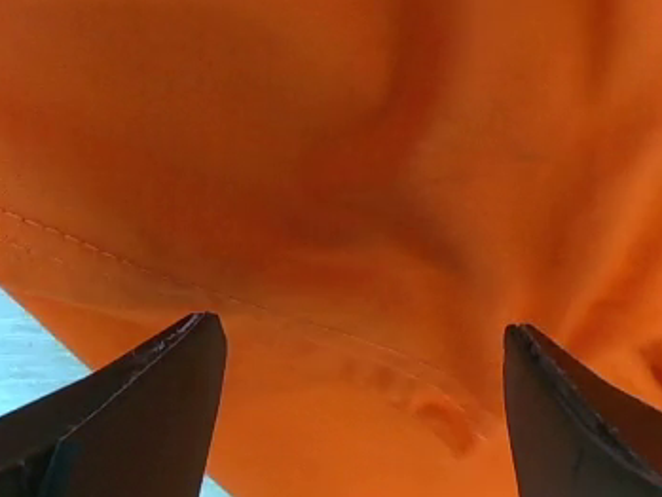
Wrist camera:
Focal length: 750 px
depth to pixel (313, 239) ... 0.159 metres.
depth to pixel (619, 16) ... 0.147 metres.
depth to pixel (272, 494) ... 0.197 metres.
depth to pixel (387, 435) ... 0.190 metres.
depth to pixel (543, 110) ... 0.153 metres.
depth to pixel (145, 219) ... 0.146 metres.
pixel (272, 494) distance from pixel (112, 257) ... 0.085 metres.
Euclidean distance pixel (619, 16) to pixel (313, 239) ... 0.077 metres.
